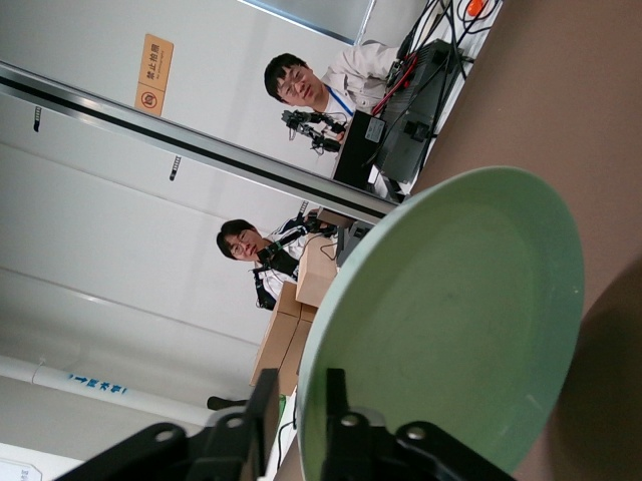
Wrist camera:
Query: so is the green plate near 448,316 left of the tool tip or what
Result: No.
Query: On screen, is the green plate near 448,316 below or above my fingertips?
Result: Above.
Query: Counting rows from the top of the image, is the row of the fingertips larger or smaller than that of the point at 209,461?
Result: Smaller.
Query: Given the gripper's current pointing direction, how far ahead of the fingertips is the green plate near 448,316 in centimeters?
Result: Approx. 3.3 cm.
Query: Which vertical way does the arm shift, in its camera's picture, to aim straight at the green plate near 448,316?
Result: Up.
